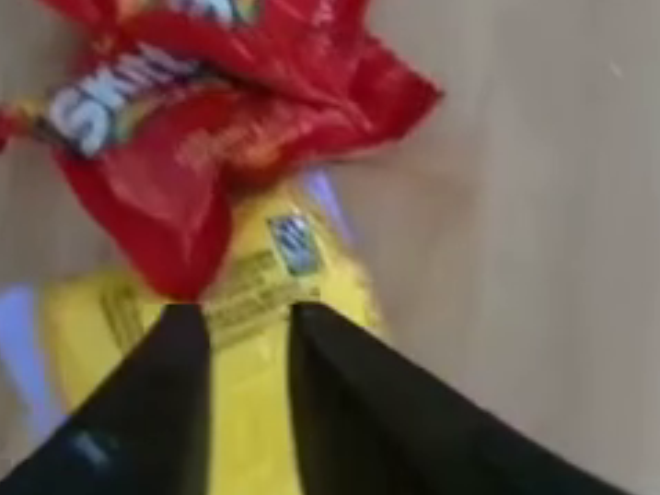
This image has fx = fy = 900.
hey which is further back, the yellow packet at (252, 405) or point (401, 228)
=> Point (401, 228)
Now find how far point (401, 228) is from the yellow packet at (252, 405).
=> 2.0in
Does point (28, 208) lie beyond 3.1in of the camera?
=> Yes
